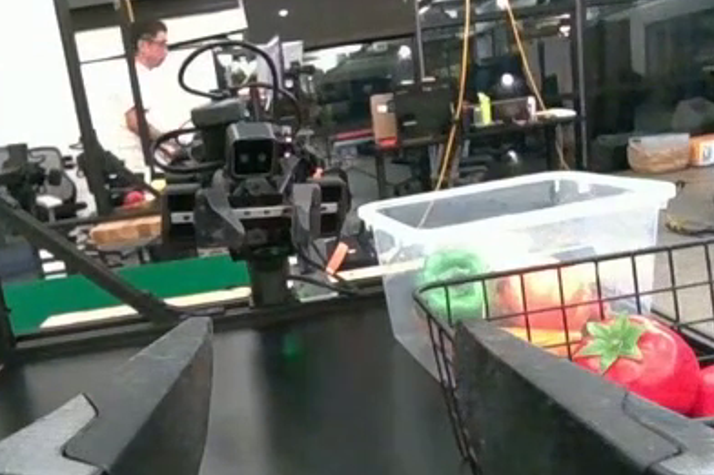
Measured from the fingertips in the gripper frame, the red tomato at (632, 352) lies 7.4 inches right, 4.8 inches down and 8.2 inches forward.
